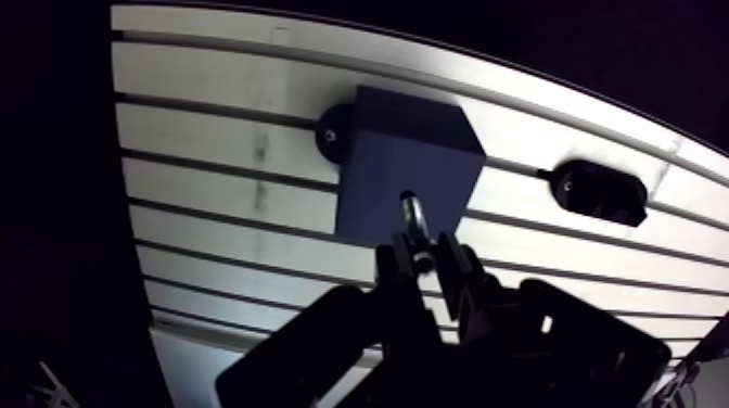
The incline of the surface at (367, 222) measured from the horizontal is 1°.
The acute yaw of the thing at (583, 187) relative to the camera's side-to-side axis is 3°.
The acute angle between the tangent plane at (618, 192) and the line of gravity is 16°.
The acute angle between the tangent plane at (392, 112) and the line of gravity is 1°.
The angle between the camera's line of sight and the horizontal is 54°.
